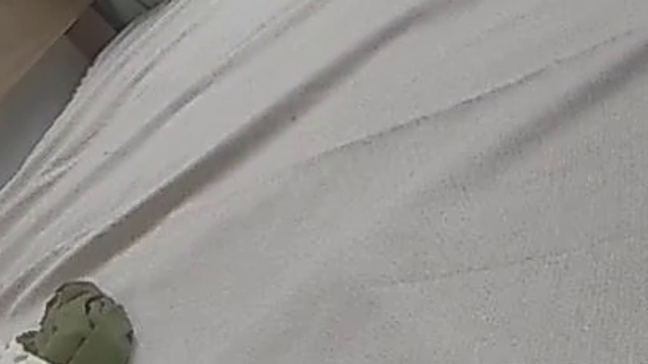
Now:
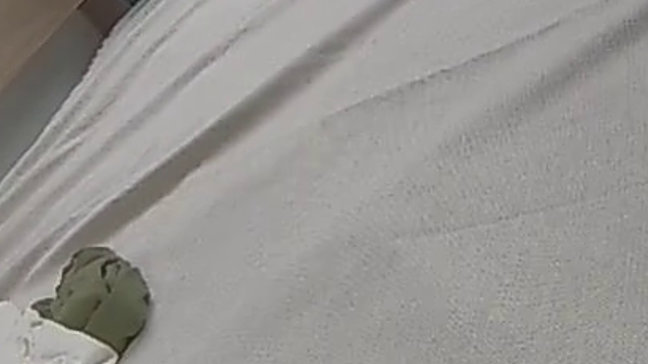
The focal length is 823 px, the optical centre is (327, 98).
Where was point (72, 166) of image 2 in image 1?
[55, 198]
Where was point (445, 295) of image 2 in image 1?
[423, 344]
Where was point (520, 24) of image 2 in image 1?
[500, 72]
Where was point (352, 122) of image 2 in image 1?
[334, 165]
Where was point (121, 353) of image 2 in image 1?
out of view
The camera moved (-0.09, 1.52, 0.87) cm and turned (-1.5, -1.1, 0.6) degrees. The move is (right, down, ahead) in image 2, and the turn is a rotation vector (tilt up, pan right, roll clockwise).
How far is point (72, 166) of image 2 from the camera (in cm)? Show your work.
Same point in image 1: (55, 198)
Lens distortion: too large to triangulate
Estimated depth ~ 96.3 cm
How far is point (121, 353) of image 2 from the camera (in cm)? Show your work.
Same point in image 1: out of view, so can't triangulate
Estimated depth ~ 54.5 cm
